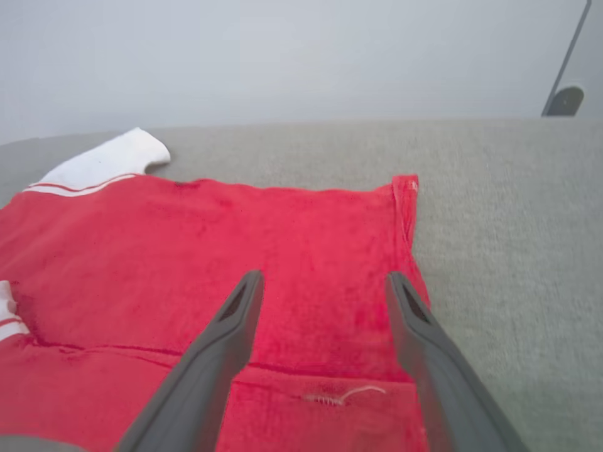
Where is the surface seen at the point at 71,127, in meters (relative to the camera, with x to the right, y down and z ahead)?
(-0.484, -0.208, 0.662)

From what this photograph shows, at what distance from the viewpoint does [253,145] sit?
32.8cm

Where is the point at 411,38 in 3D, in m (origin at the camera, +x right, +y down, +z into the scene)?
(0.147, -0.251, 0.399)

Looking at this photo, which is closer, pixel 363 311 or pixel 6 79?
pixel 363 311

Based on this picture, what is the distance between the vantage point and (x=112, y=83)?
570mm

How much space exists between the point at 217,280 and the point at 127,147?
229 mm

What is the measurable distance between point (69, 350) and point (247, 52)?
43.9cm

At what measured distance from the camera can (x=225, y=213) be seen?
10.11 inches

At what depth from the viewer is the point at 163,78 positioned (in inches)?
21.25

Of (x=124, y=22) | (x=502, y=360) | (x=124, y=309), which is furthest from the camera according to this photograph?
(x=124, y=22)

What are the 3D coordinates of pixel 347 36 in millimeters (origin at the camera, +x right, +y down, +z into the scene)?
(63, -262, 417)

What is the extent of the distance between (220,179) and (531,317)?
10.29 inches

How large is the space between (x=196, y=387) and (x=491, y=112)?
21.13 inches

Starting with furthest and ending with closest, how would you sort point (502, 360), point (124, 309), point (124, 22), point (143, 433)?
point (124, 22)
point (124, 309)
point (502, 360)
point (143, 433)

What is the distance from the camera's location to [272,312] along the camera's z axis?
0.20 m

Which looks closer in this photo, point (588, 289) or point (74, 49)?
point (588, 289)

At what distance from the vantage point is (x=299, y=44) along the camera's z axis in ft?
1.45

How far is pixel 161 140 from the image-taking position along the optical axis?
0.37m

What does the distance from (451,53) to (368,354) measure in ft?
1.38

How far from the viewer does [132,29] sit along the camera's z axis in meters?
0.48

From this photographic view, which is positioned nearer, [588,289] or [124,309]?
[588,289]

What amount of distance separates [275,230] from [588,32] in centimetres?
45.9

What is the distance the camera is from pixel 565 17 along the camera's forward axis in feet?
1.10
